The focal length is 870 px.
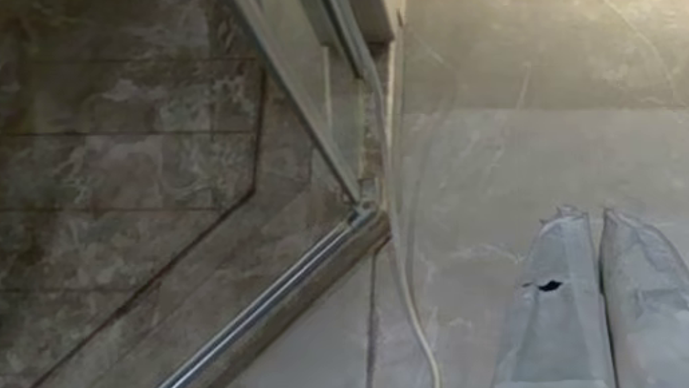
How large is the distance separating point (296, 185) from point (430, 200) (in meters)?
0.130

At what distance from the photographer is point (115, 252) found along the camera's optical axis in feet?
2.888

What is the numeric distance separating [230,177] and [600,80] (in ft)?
1.248

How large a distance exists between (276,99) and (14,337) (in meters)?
0.329

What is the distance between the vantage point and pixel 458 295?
2.700ft

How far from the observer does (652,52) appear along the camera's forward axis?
0.871 m

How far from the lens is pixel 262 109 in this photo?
2.944ft

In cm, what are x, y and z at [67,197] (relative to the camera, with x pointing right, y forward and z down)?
(-26.0, 91.0, 0.7)

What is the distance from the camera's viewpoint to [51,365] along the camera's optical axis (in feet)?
2.795

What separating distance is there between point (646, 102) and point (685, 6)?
0.391 feet

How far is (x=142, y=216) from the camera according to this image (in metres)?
0.889

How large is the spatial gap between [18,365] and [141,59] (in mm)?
320

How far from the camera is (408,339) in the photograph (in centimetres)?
81.7

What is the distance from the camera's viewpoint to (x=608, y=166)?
32.98 inches

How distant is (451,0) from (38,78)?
1.387 feet

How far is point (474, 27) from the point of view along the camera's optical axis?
0.922 meters

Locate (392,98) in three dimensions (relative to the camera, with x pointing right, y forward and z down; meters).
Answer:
(0.052, 0.902, -0.095)

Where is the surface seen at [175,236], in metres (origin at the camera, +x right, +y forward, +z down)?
(-0.155, 0.876, 0.043)
